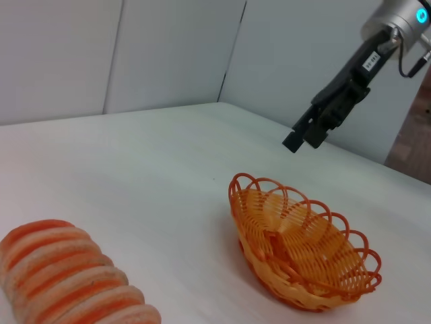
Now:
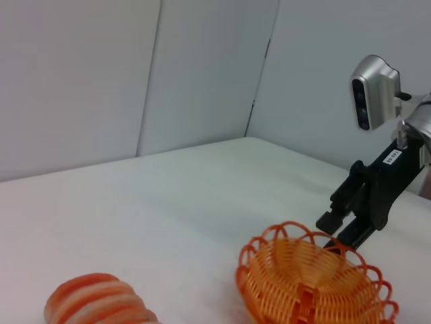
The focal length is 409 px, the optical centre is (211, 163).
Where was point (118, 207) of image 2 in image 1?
[81, 162]
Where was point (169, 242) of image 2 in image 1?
[133, 197]
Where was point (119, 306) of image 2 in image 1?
[73, 250]
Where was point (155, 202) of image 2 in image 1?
[121, 159]
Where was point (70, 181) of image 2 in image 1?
[31, 134]
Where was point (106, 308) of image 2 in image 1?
[60, 251]
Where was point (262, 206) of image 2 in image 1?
[230, 168]
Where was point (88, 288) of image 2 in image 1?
[41, 233]
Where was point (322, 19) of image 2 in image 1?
out of view
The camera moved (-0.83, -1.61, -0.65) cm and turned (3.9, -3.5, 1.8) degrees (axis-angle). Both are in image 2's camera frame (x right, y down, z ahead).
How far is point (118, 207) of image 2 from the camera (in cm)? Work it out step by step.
Same point in image 1: (81, 162)
Lens distortion: small
Without the rotation = (81, 162) rotated by (-3.9, 3.5, -1.8) degrees = (108, 193)
Parallax in y = 193 - 207 = -14 px
Pixels from centre = 193 - 163 = 30 px
Depth = (focal length · move down - pixels from centre · move ahead) / parallax = (409 · (-1.61) - 30 · (-0.65)) / (-14) = (-658.49 - (-19.5)) / (-14) = -638.99 / (-14) = 45.6 cm
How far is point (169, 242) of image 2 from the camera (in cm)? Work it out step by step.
Same point in image 1: (133, 197)
Lens distortion: small
Without the rotation = (133, 197) rotated by (-3.9, 3.5, -1.8) degrees = (160, 227)
Parallax in y = 227 - 242 = -15 px
Pixels from centre = 227 - 163 = 64 px
Depth = (focal length · move down - pixels from centre · move ahead) / parallax = (409 · (-1.61) - 64 · (-0.65)) / (-15) = (-658.49 - (-41.6)) / (-15) = -616.89 / (-15) = 41.1 cm
